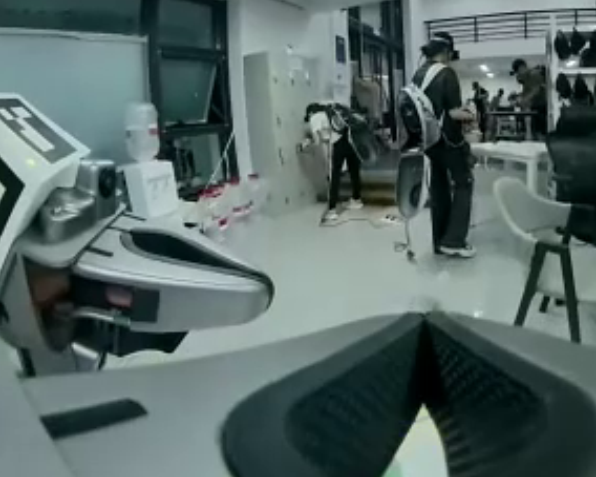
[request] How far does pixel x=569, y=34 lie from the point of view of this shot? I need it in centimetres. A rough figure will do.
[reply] Around 167 cm.
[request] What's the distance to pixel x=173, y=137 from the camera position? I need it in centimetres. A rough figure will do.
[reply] 348 cm or so.
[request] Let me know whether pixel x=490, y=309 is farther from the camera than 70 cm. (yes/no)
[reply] Yes
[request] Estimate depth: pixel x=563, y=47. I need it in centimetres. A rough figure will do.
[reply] 175 cm, roughly.
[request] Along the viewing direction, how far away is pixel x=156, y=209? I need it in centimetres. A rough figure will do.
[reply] Estimated at 266 cm.
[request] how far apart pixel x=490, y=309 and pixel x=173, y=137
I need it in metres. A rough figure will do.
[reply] Roughly 3.42 m in a straight line.
